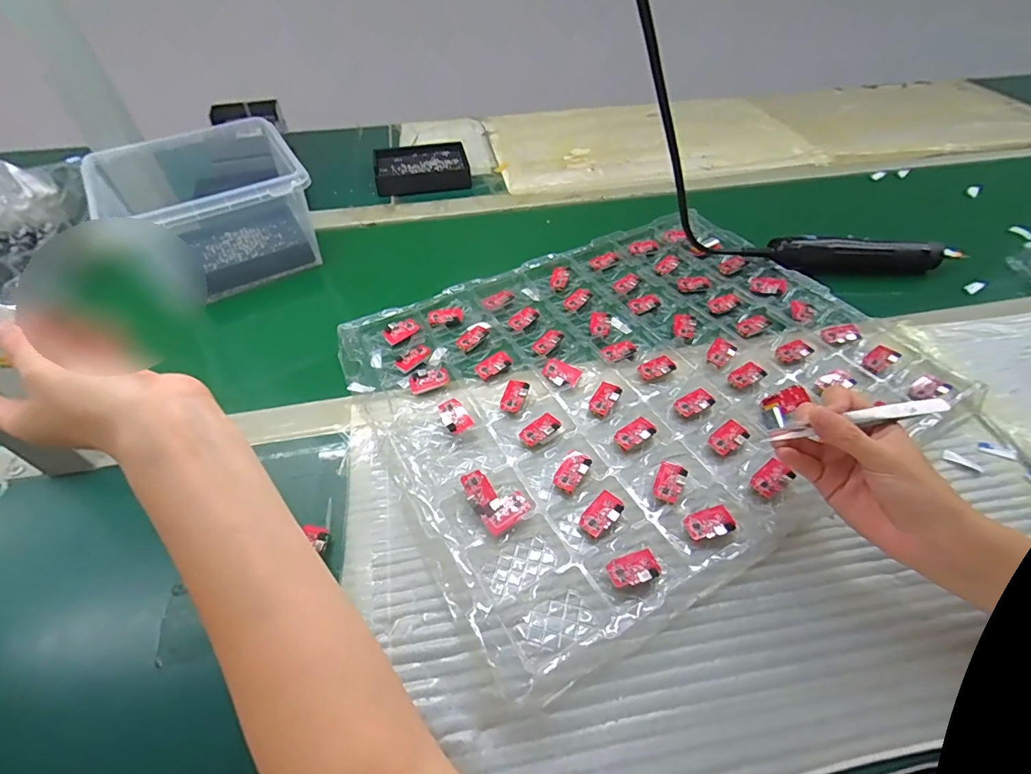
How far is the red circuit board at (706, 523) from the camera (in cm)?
34.7
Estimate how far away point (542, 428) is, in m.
0.397
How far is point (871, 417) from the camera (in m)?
0.309
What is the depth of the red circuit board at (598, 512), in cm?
35.6
